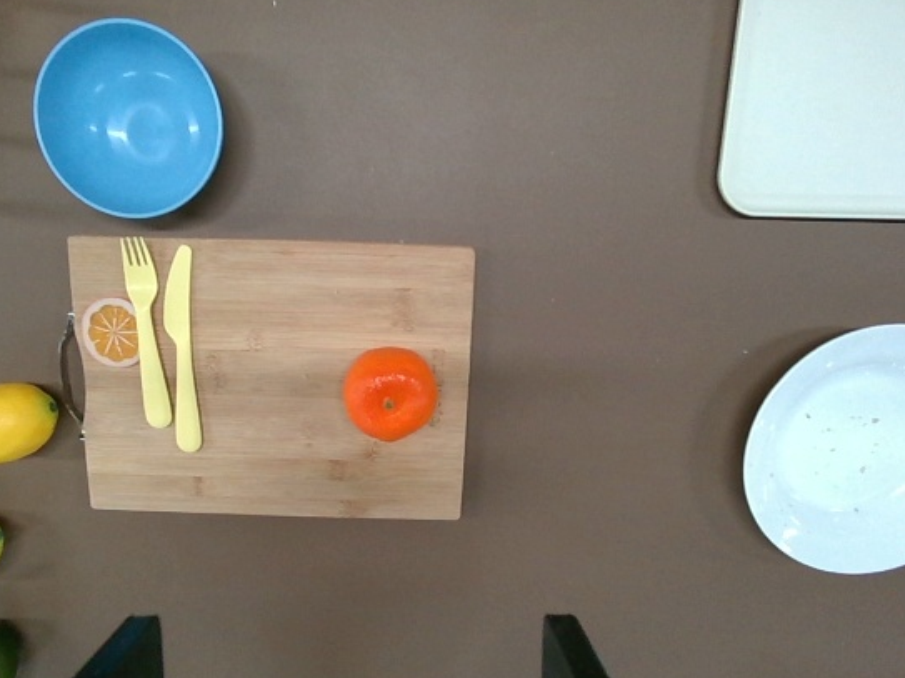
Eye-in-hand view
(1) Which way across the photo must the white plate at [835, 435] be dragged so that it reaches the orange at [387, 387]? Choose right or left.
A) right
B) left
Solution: B
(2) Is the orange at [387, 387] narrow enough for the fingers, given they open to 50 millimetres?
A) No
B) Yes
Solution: A
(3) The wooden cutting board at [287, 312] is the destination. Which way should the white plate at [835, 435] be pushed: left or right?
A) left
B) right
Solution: A
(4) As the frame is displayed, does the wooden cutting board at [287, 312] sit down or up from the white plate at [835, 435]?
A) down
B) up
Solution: B
